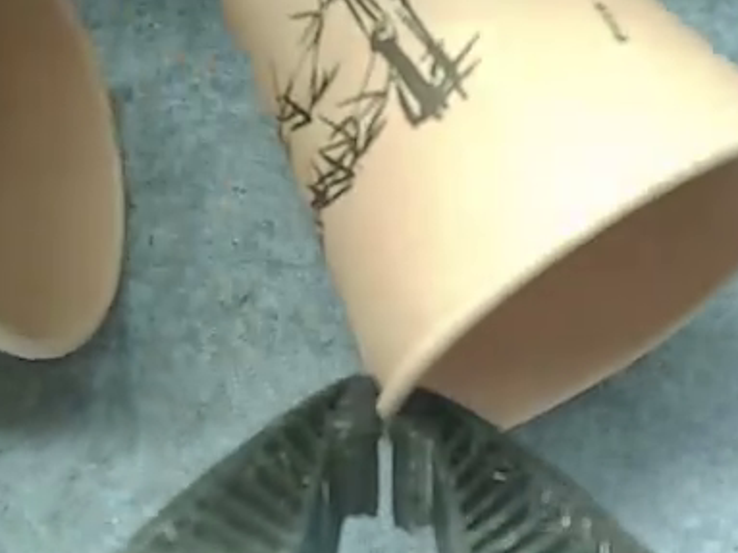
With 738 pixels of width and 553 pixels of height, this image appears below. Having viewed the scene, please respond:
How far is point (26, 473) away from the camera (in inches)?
6.83

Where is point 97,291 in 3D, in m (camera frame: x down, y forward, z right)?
(0.003, 0.171, -0.051)

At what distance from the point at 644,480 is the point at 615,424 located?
0.012 m

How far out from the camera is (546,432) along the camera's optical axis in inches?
6.45

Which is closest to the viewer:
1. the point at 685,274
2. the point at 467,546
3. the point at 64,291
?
the point at 467,546

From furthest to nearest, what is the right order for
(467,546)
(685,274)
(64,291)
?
1. (64,291)
2. (685,274)
3. (467,546)

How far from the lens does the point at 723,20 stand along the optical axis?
0.189m

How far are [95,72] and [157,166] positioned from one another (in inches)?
0.88

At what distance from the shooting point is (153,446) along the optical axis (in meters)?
0.173

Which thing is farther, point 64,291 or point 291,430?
point 64,291

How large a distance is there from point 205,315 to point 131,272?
18 mm

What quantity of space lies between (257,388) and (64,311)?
0.125ft

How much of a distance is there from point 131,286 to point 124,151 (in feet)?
0.098

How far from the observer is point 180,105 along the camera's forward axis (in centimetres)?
19.2

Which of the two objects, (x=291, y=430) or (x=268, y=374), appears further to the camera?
(x=268, y=374)

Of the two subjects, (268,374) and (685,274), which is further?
(268,374)

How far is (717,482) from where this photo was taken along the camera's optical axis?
0.536 feet

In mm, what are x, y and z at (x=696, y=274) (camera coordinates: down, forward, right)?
(0, 146, 56)

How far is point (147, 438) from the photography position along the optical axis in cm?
17.4

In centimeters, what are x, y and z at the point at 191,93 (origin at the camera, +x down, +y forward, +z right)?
(-4.0, 19.3, -3.8)

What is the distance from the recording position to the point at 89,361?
17.9 centimetres

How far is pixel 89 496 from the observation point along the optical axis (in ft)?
0.563
